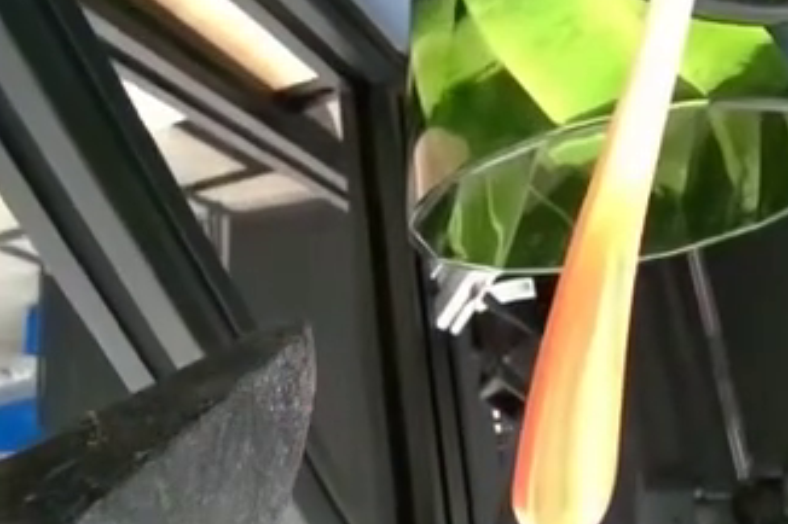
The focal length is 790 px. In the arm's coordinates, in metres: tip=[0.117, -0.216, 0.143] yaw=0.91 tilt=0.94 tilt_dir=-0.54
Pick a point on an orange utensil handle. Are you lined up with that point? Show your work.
Orange utensil handle: pixel (593, 278)
Going straight down, the gripper lands at: (567, 270)
Offset right in the image: about 0.004 m
Offset up in the image: about -0.004 m
Image right, in the arm's axes = (cos(yaw), sin(yaw)) = (cos(0.91), sin(0.91)) = (0.614, 0.790)
Image up, in the arm's axes = (-sin(yaw), cos(yaw)) = (-0.790, 0.614)
Move = offset right * image right + offset up * image up = 0.004 * (0.614, 0.790) + (-0.004) * (-0.790, 0.614) = (0.006, 0.001) m
New position = tip + move = (0.117, -0.216) + (0.006, 0.001) = (0.123, -0.215) m
Length of the move = sqrt(0.006^2 + 0.001^2) = 0.006 m
Lined up (within 0.02 m)? 0.006 < 0.02, so yes
